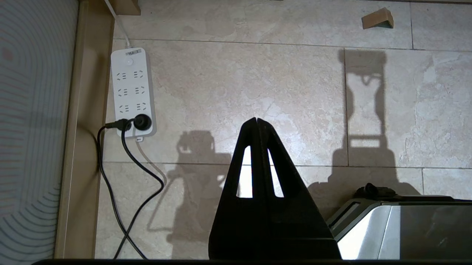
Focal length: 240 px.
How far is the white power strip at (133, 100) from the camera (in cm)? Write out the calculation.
Physical span ≈ 22.6 cm
Edges: (129, 48), (137, 136)
Span in pixels = √((137 - 129)² + (136 - 48)²) = 88 px
Distance = focal length × physical span / span in pixels = 240 × 22.6 / 88 = 61.6 cm
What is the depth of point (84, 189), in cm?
54.3
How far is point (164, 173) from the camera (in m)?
0.609
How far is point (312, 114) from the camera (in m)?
0.639
